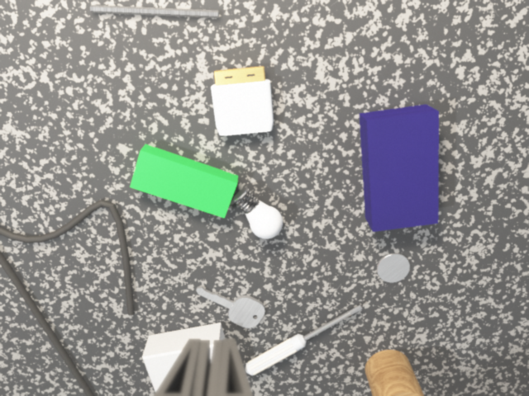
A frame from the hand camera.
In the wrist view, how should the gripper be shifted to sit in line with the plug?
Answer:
2 mm to the right, 20 mm up
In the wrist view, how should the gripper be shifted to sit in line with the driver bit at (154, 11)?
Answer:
52 mm to the left, 74 mm up
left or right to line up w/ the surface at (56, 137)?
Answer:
left
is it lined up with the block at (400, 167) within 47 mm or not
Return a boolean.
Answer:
false
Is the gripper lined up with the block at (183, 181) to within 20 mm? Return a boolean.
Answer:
false
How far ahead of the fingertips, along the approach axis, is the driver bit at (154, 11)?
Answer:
225 mm
